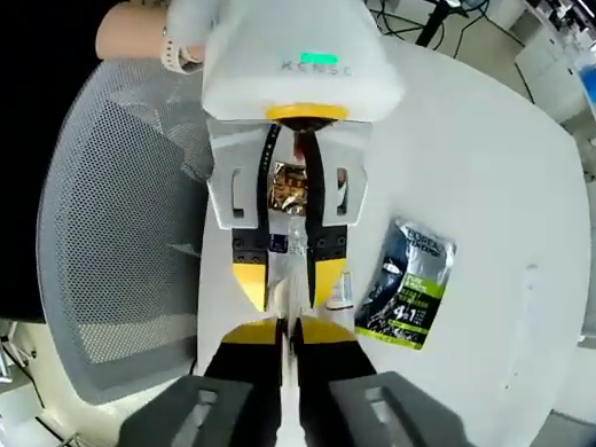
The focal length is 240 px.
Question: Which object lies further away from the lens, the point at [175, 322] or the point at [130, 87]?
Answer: The point at [175, 322]

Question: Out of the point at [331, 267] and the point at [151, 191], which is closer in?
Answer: The point at [331, 267]

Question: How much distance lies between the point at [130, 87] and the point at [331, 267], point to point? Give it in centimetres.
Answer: 26.4 centimeters

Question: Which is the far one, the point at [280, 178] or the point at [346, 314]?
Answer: The point at [280, 178]

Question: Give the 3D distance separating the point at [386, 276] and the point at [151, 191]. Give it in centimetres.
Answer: 30.2 centimeters

